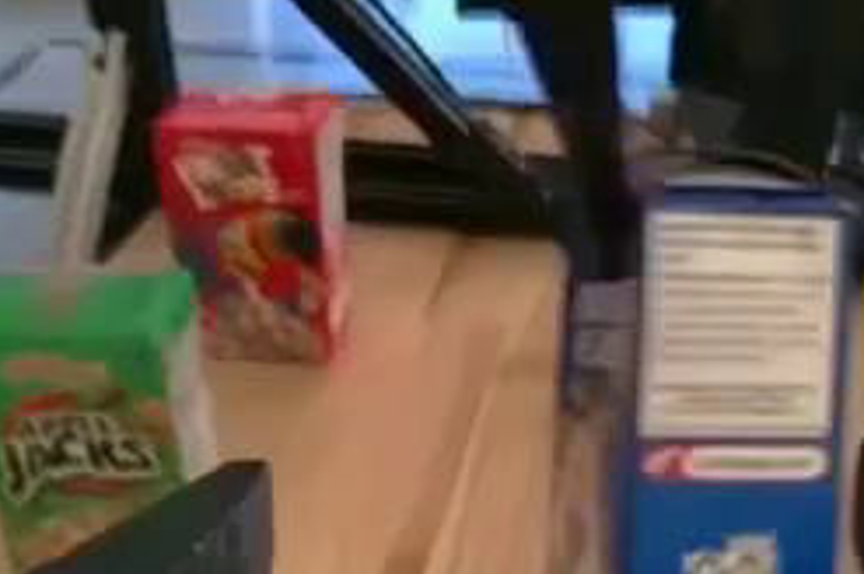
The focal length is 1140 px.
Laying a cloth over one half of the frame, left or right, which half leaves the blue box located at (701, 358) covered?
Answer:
Right
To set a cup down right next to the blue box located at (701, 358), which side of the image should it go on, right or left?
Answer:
Right
